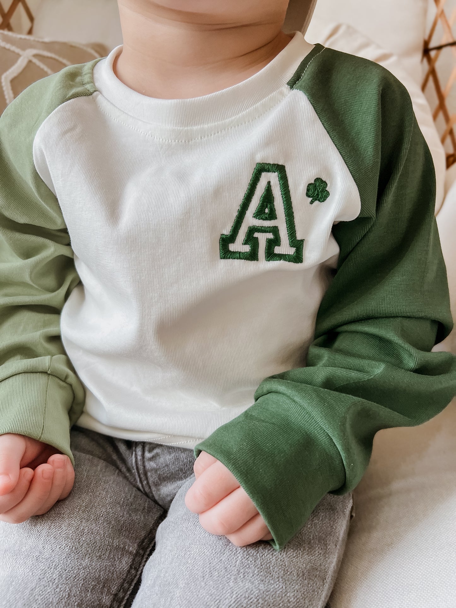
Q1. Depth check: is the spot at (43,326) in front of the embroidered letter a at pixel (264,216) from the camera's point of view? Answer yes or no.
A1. no

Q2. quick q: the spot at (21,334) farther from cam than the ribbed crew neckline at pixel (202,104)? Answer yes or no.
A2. yes

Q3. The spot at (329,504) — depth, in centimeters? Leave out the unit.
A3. 50

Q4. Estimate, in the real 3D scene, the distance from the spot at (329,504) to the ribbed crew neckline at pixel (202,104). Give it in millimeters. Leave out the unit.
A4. 272

